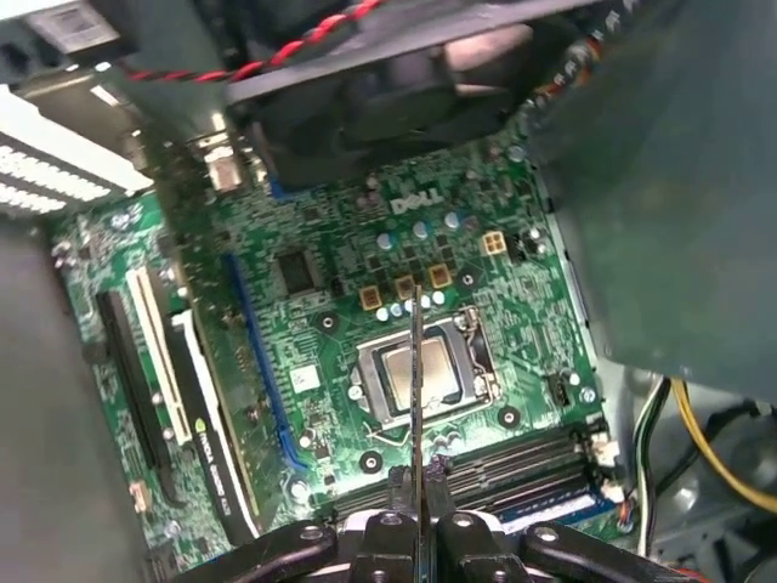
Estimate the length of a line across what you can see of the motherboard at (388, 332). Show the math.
Actual size ≈ 24.8 cm
Endpoints: (88, 360), (577, 316)
Size in pixels = √((577 - 88)² + (360 - 316)²) = 491 px
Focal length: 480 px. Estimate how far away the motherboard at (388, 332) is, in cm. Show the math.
Distance = focal length × actual size / size in pixels = 480 × 24.8 / 491 = 24.2 cm
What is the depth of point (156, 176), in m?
0.175
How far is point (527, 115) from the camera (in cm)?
25.6
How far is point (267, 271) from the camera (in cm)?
24.4
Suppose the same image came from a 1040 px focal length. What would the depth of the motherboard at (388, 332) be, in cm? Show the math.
Distance = focal length × actual size / size in pixels = 1040 × 24.8 / 491 = 52.5 cm
